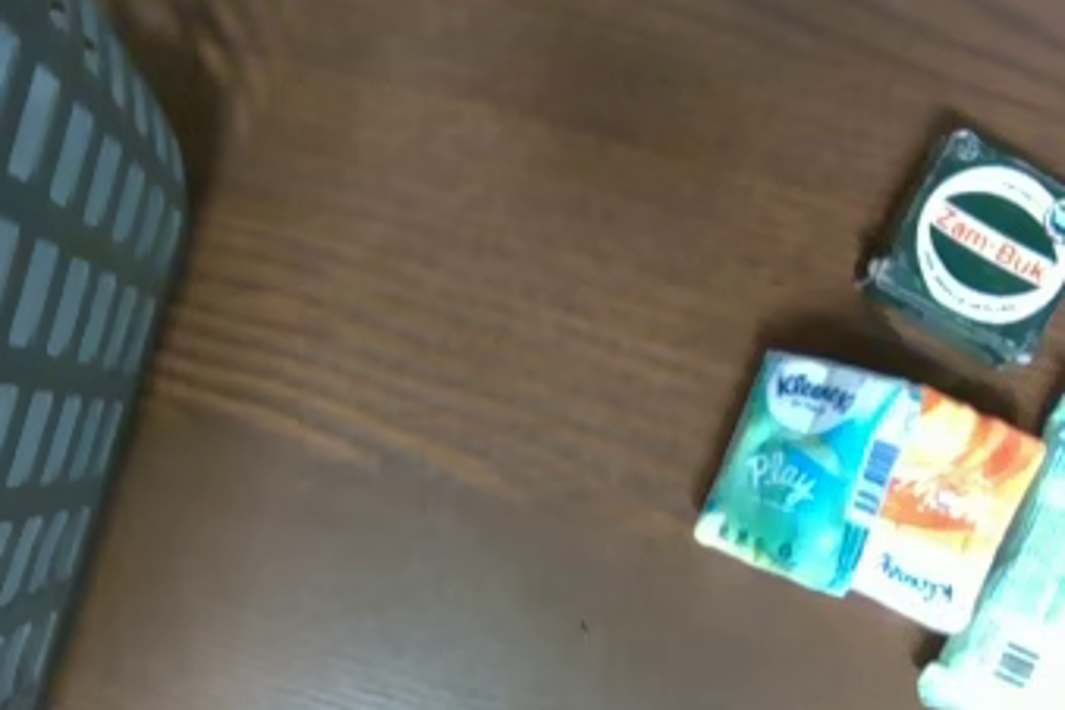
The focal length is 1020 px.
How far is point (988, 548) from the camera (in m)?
0.351
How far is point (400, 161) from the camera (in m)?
0.388
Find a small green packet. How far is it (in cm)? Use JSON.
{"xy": [997, 227], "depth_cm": 35.8}
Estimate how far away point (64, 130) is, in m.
0.252
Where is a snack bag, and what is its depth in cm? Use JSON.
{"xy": [1054, 667], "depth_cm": 34.7}
